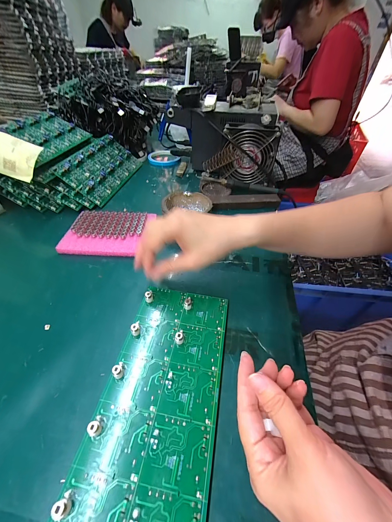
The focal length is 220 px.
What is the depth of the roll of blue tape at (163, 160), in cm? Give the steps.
Edge pixels: (147, 158), (180, 158)
True span ≈ 9.2 cm
Span in the image = 180 - 147 = 33 px
Distance from the camera = focal length · true span / span in the image = 220 · 9.2 / 33 = 61.3 cm
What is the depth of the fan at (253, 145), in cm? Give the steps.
Edge pixels: (251, 125), (251, 183)
True span ≈ 13.1 cm
Span in the image = 183 - 125 = 58 px
Distance from the camera = focal length · true span / span in the image = 220 · 13.1 / 58 = 49.7 cm
